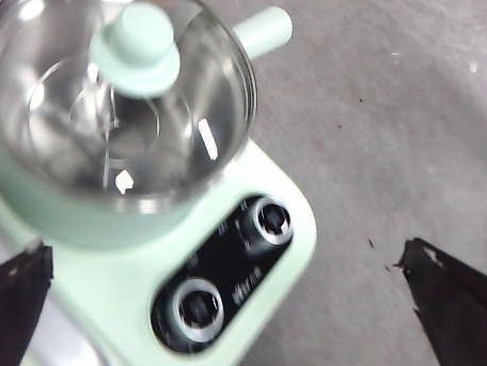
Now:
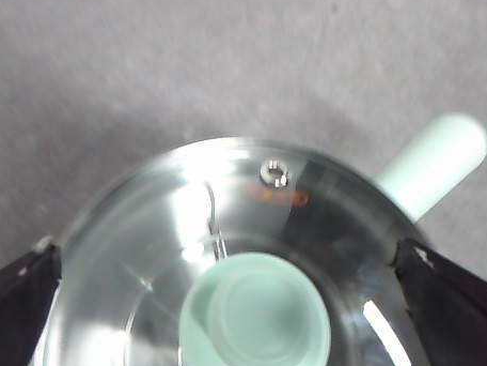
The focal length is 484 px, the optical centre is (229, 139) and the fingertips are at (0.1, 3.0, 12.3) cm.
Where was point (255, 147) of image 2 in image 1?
out of view
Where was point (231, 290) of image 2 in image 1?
[129, 14]
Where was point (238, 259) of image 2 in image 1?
[133, 7]
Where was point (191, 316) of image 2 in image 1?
[100, 38]
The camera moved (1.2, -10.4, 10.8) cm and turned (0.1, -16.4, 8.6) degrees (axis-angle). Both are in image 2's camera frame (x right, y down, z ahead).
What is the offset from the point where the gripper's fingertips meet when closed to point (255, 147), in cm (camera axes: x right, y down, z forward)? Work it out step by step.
Same point in image 1: out of view, so can't triangulate
Depth ≈ 20.8 cm
Right of the camera = (x − centre x) × depth ÷ focal length = (255 − 229) × 20.8 ÷ 484 = 1.1 cm
Down from the camera = (y − centre y) × depth ÷ focal length = (147 − 139) × 20.8 ÷ 484 = 0.3 cm
Offset = (right, down, depth) − fingertips = (1.1, 0.3, 20.8) − (0.1, 3.0, 12.3) = (1.0, -2.7, 8.5) cm
Between the fingers? no
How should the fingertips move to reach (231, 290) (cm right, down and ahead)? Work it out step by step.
Same point in image 1: (129, 14)
Lens distortion: small
With the camera's turn undone = (129, 14) rotated by (-0.1, 16.4, -8.6) degrees = (251, 23)
Disparity in y = 23 − 290 = -267 px
Pixels from centre = 23 − 139 = -116 px
Depth = (focal length × move down − pixels from centre × move ahead) ÷ disparity = (484 × (-10.4) − (-116) × 10.8) ÷ (-267) = (-5033.6 − (-1252.8)) ÷ (-267) = -3780.8 ÷ (-267) = 14.2 cm
Right of the camera = (x − centre x) × depth ÷ focal length = (231 − 229) × 14.2 ÷ 484 = 0.1 cm
Down from the camera = (y − centre y) × depth ÷ focal length = (290 − 139) × 14.2 ÷ 484 = 4.4 cm
Offset = (right, down, depth) − fingertips = (0.1, 4.4, 14.2) − (0.1, 3.0, 12.3) = (0.0, 1.4, 1.9) cm
Between the fingers? no
